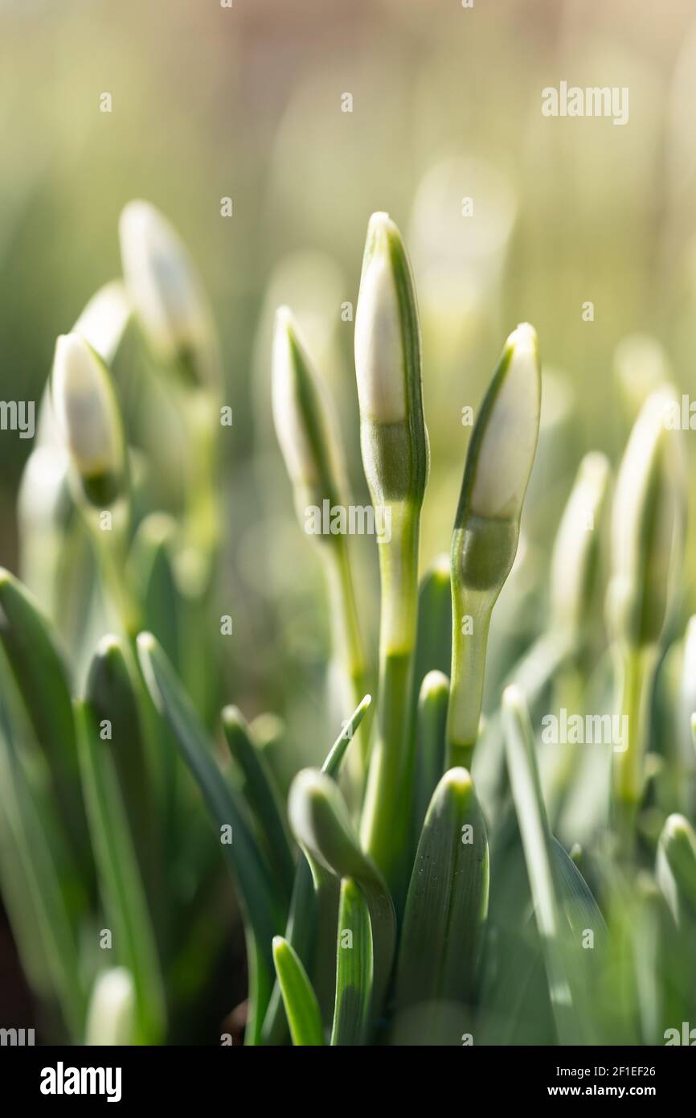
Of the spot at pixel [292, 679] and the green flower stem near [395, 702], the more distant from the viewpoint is the spot at pixel [292, 679].
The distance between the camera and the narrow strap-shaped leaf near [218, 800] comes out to 15.0 centimeters.
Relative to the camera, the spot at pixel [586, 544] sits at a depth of 16.3 centimeters.
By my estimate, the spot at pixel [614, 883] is 15.3 centimeters from the camera.
